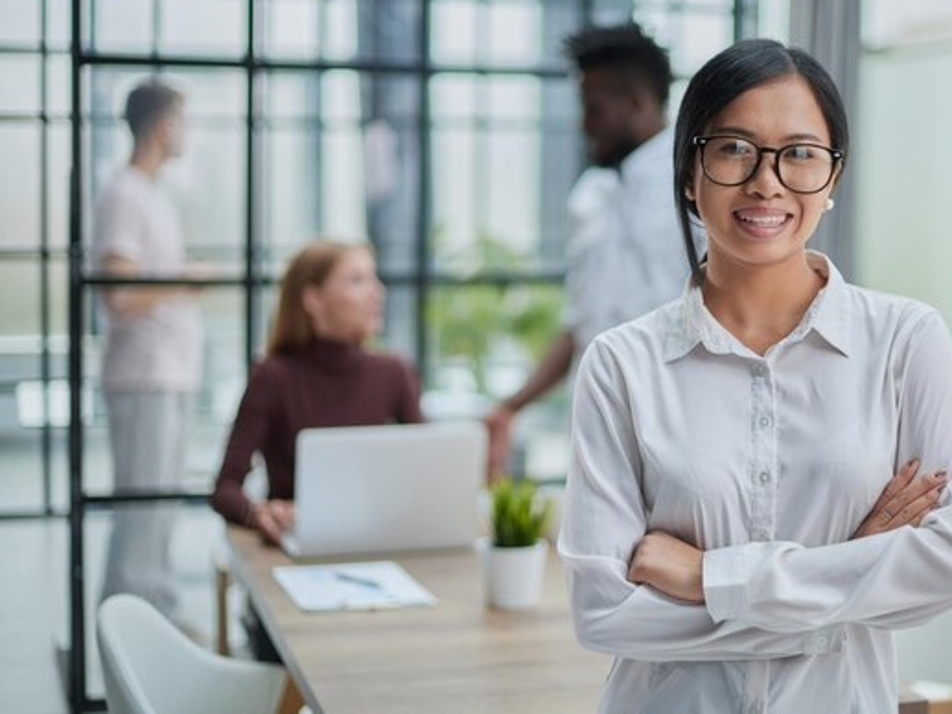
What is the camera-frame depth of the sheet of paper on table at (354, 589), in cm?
300.4
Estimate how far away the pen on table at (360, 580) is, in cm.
305.4
